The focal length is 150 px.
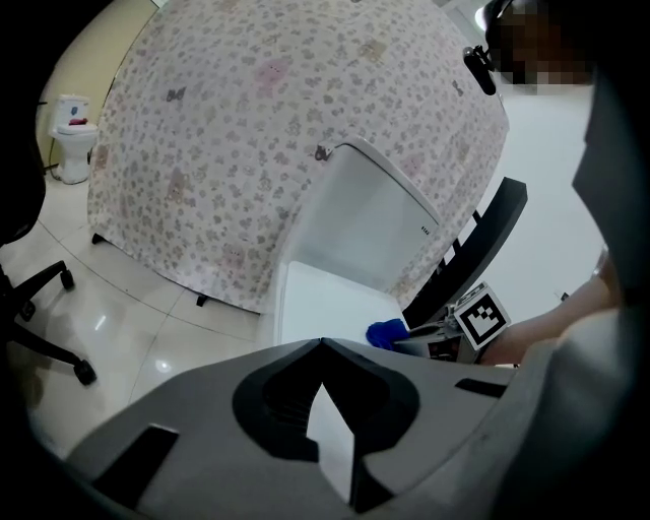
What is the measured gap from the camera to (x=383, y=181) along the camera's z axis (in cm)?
29.6

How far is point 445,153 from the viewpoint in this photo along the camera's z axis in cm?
50.6

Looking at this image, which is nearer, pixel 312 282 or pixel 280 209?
pixel 312 282

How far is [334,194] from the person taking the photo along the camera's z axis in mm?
299

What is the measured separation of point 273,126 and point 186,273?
65.9 centimetres

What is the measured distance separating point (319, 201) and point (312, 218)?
39 millimetres

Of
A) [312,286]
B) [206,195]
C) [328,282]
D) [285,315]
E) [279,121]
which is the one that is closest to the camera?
[285,315]

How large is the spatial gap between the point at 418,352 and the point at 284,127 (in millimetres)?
648

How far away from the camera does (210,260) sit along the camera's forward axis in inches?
21.51

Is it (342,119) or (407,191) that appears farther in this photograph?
(342,119)

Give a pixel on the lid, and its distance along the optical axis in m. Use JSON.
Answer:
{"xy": [325, 305], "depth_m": 0.276}

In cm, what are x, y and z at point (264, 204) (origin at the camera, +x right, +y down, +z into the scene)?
(-21.1, -18.5, 48.9)

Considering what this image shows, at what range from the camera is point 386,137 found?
1.458 feet

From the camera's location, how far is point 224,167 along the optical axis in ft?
1.326

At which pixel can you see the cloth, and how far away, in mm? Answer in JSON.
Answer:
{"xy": [387, 331], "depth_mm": 261}

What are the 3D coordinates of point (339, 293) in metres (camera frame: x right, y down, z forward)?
(0.029, 0.074, 0.324)

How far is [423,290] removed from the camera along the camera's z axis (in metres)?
0.866

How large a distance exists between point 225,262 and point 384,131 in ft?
2.570

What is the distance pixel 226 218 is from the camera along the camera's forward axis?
0.487m
